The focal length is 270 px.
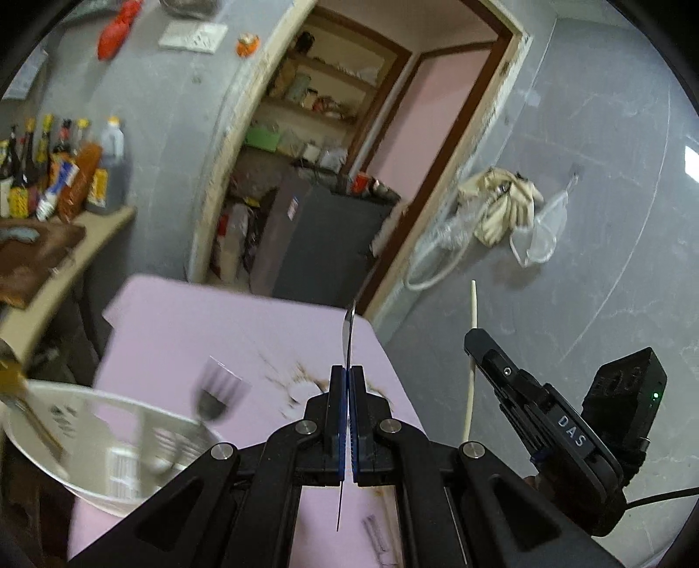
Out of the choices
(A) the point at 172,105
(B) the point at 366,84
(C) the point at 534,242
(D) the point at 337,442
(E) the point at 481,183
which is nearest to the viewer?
(D) the point at 337,442

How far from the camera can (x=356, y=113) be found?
5.526ft

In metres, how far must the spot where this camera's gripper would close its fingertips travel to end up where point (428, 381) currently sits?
0.917

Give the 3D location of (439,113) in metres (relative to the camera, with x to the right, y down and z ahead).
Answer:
(0.508, -1.032, 1.120)

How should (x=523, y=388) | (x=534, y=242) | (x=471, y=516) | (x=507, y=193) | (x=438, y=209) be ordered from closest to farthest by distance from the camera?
(x=471, y=516), (x=523, y=388), (x=534, y=242), (x=507, y=193), (x=438, y=209)

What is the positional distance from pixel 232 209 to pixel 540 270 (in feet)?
5.382

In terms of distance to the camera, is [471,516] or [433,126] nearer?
[471,516]

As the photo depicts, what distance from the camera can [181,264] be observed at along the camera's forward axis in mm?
718

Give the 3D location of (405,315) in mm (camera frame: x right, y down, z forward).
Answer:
(256, 47, 1130)

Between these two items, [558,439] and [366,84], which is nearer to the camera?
[558,439]

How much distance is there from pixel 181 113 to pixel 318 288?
3.478 feet

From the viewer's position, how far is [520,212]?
2.099ft

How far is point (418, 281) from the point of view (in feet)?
3.324

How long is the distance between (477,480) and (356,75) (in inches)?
85.90

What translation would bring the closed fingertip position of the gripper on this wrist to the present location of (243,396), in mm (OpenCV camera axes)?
(-134, 87, 192)

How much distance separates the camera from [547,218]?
1.803ft

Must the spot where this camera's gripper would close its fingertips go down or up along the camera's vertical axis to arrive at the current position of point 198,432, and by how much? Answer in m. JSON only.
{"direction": "down", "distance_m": 0.054}

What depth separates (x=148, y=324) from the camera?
12.59 inches

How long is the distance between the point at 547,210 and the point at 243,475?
81.2 centimetres

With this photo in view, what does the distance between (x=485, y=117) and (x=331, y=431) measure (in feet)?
3.462

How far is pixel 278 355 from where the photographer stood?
0.413 metres

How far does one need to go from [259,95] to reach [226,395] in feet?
2.429

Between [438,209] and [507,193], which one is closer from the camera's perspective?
[507,193]

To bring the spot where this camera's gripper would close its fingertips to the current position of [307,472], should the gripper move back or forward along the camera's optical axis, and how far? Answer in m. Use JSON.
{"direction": "back", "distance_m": 0.065}

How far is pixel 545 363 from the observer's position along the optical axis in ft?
1.891

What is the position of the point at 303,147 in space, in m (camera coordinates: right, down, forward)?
(-0.300, -1.128, 1.692)

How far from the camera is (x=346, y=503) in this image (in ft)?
0.832
